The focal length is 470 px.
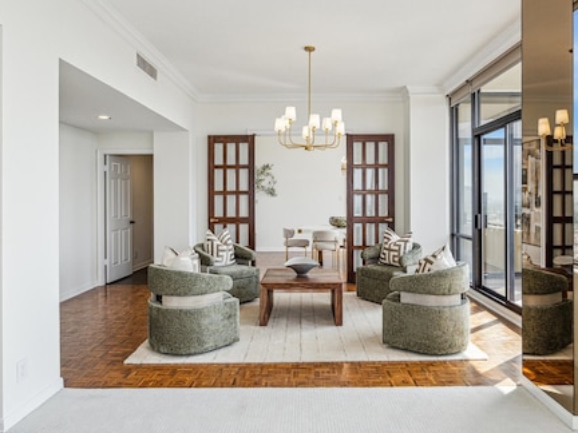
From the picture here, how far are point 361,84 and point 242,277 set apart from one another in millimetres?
3232

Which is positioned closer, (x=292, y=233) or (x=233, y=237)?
(x=233, y=237)

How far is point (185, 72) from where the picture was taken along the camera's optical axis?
6.11 m

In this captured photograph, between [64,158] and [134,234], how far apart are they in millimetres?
2398

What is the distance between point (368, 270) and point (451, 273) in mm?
2150

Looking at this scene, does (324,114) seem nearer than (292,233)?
Yes

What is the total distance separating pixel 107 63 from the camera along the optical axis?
13.7ft

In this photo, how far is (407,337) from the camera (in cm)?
410

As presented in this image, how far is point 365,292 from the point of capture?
6.12 meters

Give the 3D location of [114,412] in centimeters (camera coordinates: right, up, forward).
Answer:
(-111, -125, 308)

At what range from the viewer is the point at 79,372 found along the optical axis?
3.79 meters

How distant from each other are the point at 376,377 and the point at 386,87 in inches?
182

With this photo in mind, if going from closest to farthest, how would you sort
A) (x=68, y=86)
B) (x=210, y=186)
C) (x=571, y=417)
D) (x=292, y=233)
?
(x=571, y=417) → (x=68, y=86) → (x=210, y=186) → (x=292, y=233)

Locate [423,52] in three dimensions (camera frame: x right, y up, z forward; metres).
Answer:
(1.53, 1.87, 5.24)

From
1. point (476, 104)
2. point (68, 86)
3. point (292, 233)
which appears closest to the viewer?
point (68, 86)

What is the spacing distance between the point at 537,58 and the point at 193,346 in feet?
11.2

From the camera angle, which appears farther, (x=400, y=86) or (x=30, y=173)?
(x=400, y=86)

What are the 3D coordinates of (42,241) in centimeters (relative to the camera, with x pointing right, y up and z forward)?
(-164, -16, 319)

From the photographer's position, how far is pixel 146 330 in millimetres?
4895

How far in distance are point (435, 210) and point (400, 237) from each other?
2.56 ft

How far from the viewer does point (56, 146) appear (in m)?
3.39

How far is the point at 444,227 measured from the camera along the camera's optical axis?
269 inches

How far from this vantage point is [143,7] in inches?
157
